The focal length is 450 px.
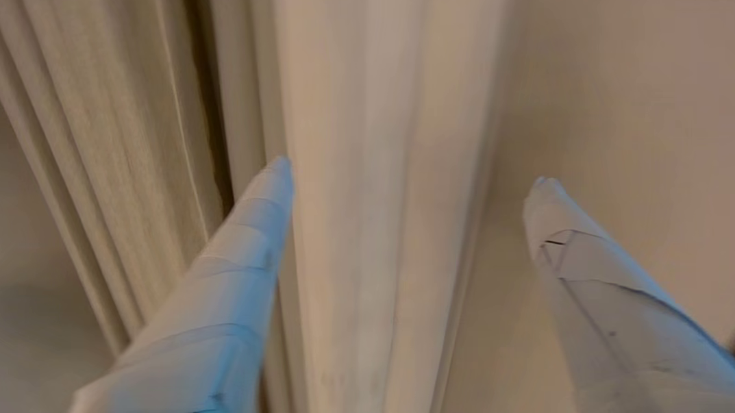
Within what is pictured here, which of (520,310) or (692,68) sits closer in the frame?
(692,68)

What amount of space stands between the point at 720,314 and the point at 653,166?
132 mm

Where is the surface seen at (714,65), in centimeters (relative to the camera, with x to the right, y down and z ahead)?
(19.1, -7.8, 24.2)

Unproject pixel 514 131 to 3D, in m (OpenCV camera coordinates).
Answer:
(0.109, -0.055, 0.328)

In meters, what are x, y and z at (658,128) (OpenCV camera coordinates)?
(0.181, -0.049, 0.274)

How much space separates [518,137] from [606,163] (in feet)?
0.206

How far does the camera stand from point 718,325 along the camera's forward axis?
0.321 metres

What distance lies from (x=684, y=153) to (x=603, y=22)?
3.77 inches

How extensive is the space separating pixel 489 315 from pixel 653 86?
0.269 meters

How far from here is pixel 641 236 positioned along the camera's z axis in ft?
1.037

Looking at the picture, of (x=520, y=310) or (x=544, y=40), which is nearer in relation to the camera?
(x=544, y=40)

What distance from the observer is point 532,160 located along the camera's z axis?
333 mm

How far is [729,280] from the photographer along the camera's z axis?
300 millimetres

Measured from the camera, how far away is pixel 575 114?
29.8 centimetres

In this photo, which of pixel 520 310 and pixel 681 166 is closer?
pixel 681 166

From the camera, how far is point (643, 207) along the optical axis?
305mm

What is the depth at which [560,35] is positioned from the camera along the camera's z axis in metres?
0.277

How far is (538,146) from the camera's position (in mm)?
325

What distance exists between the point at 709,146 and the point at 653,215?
5.9 cm

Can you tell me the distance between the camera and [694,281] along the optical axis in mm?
312

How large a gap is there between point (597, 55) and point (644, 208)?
113mm
